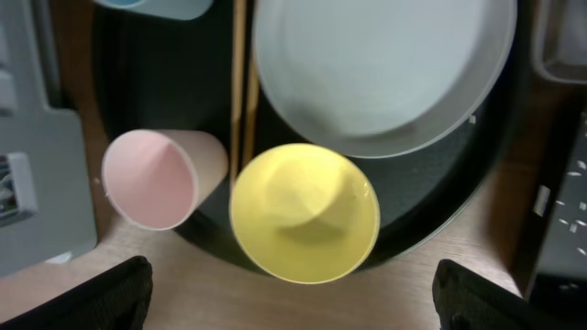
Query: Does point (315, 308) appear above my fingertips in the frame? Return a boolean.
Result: False.
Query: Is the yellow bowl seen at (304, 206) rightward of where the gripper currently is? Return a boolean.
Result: True
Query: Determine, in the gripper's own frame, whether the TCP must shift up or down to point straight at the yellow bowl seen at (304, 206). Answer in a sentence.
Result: To aim directly at the yellow bowl seen at (304, 206), the end effector must shift, in its own frame, down.
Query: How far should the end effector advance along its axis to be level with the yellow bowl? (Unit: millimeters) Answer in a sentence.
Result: In the gripper's forward direction, the gap from the tips to the yellow bowl measures 169 mm.
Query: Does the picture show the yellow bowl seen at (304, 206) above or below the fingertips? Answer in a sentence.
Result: The yellow bowl seen at (304, 206) appears above the fingertips in the picture.
